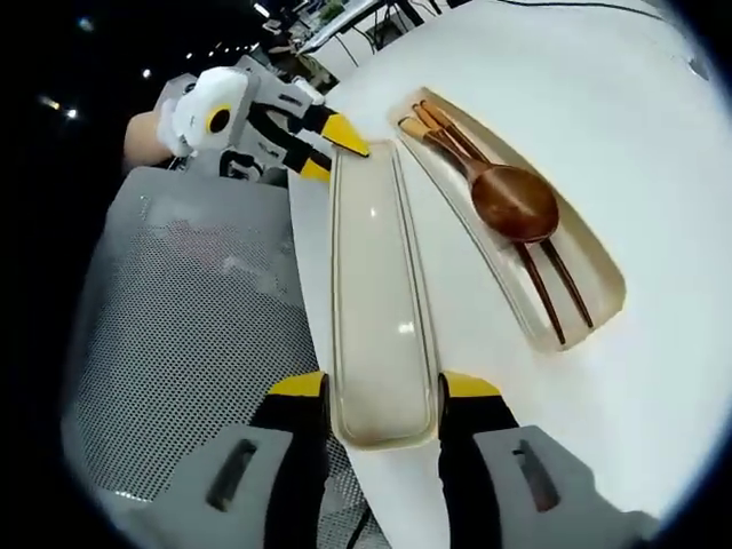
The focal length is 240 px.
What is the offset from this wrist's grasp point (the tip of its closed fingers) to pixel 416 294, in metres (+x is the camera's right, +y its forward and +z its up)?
(0.011, 0.012, 0.040)

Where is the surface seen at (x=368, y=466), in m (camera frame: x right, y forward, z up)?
(-0.007, 0.125, -0.137)

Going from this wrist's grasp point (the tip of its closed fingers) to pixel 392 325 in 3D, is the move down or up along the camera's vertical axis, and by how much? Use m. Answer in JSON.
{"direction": "up", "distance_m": 0.023}

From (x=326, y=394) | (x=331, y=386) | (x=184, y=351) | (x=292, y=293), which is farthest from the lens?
(x=292, y=293)

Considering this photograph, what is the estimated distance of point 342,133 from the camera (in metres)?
0.19

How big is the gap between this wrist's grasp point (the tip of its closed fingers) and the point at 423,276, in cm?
5.8

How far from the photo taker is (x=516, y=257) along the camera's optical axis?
0.12 metres

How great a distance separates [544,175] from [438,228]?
0.255 feet

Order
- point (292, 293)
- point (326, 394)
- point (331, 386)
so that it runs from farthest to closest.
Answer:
point (292, 293) → point (331, 386) → point (326, 394)

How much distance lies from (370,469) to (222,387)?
0.434ft

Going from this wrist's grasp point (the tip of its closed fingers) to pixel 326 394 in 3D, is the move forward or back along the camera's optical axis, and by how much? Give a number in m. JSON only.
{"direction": "back", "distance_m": 0.036}

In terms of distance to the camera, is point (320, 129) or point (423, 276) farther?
point (320, 129)

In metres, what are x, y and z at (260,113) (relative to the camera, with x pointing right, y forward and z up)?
(-0.111, 0.174, 0.145)

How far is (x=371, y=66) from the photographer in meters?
0.35

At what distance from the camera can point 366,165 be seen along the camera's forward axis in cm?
19.6

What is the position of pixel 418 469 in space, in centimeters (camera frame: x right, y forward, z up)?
(2.4, 10.7, -12.2)

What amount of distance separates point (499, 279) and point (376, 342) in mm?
75

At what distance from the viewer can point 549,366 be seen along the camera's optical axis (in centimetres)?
8.9

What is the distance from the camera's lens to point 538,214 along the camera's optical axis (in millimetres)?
90

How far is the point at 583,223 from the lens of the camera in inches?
3.07

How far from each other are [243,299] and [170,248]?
0.333 feet

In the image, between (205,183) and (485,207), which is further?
(205,183)

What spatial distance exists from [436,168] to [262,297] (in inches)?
7.85

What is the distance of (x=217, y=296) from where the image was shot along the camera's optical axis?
0.634 ft

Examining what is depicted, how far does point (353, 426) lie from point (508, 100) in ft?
0.86

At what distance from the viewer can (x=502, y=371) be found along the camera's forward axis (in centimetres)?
10.4

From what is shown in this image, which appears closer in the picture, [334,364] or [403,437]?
[403,437]
